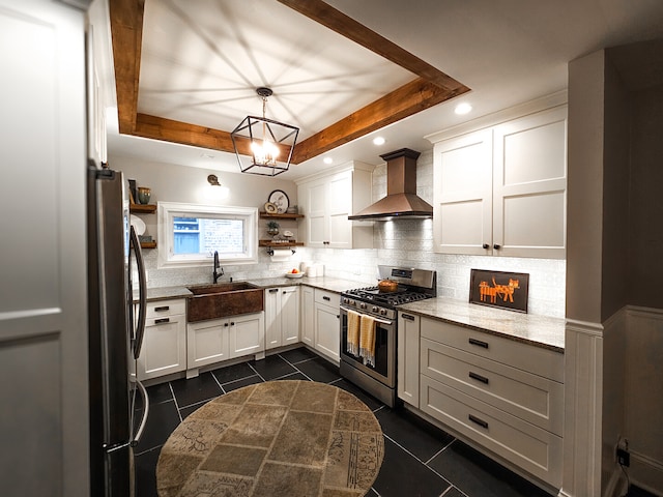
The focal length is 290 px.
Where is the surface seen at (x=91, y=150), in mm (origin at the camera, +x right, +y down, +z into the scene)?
(-837, -342, 1013)

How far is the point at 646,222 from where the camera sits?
5.96ft

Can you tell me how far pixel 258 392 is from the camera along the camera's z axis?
1971mm

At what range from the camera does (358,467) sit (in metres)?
1.36

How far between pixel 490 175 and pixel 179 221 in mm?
3462

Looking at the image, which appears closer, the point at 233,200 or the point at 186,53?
the point at 186,53

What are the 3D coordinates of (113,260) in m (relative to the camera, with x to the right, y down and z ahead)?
(-0.77, 0.04, 1.03)

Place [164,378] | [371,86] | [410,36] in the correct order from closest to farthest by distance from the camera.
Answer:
[410,36], [371,86], [164,378]

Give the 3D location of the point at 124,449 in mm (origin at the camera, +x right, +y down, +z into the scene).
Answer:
(-779, 759, 1094)

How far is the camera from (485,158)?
2217mm

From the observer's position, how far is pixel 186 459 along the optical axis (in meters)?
1.42

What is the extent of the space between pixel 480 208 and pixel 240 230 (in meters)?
3.10

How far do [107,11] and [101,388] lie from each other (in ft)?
5.08

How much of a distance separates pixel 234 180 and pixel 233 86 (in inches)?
79.3

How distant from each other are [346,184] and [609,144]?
7.94 ft

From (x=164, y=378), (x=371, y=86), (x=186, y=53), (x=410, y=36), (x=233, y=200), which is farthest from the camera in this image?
(x=233, y=200)

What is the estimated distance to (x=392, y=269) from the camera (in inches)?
131

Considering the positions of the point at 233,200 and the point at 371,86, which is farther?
the point at 233,200

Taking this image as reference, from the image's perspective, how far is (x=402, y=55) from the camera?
1.52 meters

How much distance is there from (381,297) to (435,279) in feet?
2.06

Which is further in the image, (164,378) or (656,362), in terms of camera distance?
(164,378)

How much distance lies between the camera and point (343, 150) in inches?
118

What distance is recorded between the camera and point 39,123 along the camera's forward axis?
0.88 m
